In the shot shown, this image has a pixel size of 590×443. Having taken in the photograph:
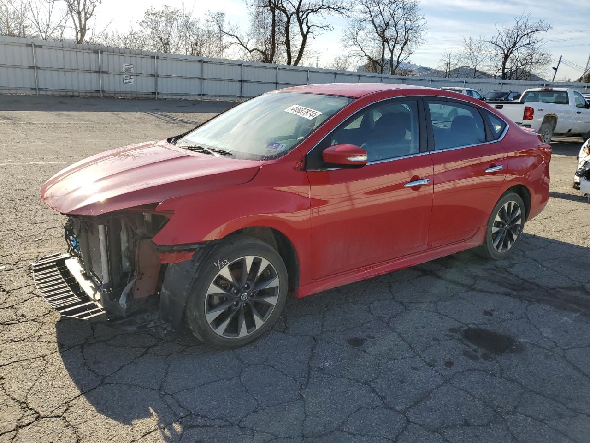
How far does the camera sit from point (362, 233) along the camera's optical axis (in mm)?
3609

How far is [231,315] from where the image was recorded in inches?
123

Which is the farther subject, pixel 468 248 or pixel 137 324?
pixel 468 248

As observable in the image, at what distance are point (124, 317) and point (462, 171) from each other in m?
3.02

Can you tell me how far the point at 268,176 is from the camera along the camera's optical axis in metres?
3.14

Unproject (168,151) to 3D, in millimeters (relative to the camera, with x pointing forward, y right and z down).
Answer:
(3738, -990, -547)

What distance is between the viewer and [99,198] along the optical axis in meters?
2.83

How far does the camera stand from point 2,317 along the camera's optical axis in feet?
11.1

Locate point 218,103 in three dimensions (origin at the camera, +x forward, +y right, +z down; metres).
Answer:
(25.67, -4.12, -6.33)

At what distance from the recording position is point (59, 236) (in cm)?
496

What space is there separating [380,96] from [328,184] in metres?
0.99

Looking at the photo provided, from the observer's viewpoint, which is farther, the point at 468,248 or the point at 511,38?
the point at 511,38

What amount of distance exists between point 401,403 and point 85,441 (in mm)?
1687

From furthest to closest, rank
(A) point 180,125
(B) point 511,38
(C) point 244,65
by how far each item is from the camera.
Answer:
(B) point 511,38
(C) point 244,65
(A) point 180,125

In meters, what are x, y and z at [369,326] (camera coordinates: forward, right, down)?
(3.62, 0.56, 0.79)

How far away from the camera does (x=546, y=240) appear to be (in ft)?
19.2

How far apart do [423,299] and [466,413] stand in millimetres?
1500

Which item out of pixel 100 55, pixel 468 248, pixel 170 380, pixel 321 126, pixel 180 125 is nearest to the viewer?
pixel 170 380

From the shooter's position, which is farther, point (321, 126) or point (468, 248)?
point (468, 248)

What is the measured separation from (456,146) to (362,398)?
2.48 metres

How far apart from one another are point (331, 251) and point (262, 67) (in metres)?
26.6

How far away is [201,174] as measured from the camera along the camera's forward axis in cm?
303

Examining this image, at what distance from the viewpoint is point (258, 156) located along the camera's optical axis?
11.1 feet
